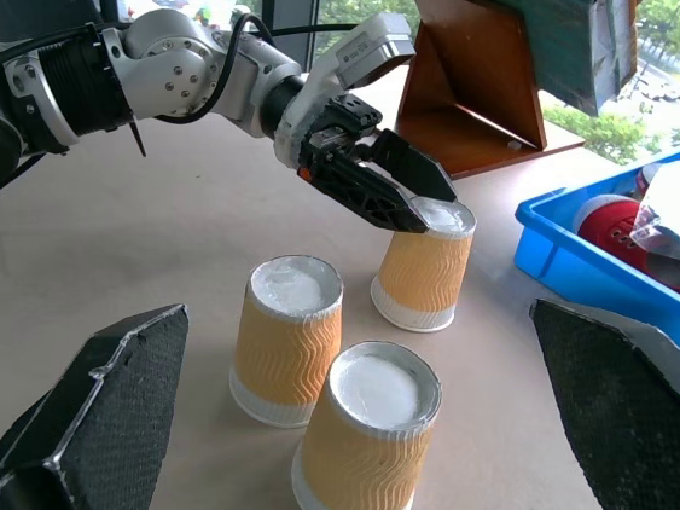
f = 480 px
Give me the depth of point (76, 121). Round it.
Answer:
0.31 meters.
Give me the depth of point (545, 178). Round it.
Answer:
0.61 meters.
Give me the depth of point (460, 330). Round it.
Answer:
0.38 meters.
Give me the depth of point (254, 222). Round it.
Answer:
0.45 meters.
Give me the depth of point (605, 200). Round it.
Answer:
0.46 meters.
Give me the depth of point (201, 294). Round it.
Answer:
0.37 meters.
